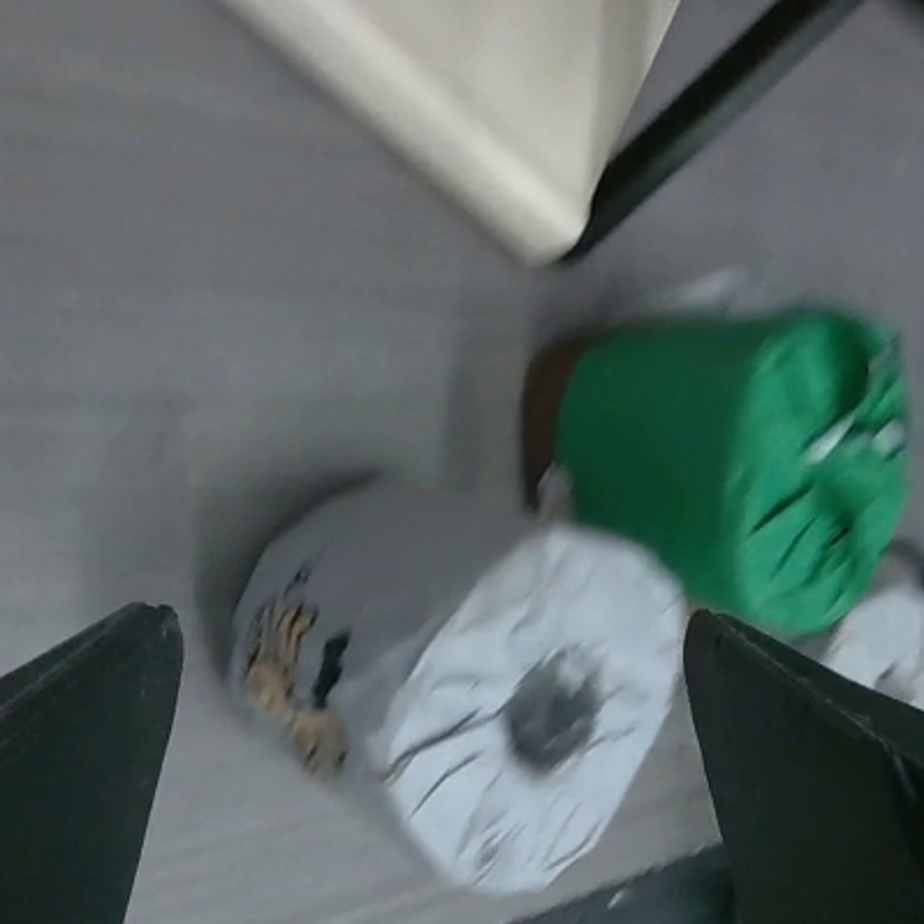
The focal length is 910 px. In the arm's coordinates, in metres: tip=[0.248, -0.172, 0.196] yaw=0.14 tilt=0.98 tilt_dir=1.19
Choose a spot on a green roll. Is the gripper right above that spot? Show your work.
Green roll: at (739, 459)
Where the gripper would land: (107, 533)
Gap right in the image: about 0.170 m
Gap up in the image: about 0.024 m
Image right, in the arm's axes = (cos(yaw), sin(yaw)) = (cos(0.14), sin(0.14)) = (0.990, 0.140)
Image up, in the arm's axes = (-sin(yaw), cos(yaw)) = (-0.140, 0.990)
Move = gap right * image right + gap up * image up = 0.170 * (0.990, 0.140) + 0.024 * (-0.140, 0.990) = (0.165, 0.048) m
Target = tip + move = (0.248, -0.172) + (0.165, 0.048) = (0.413, -0.124) m
Length of the move = sqrt(0.165^2 + 0.048^2) = 0.172 m
Lined up (within 0.02 m)? 0.172 >= 0.02, so no
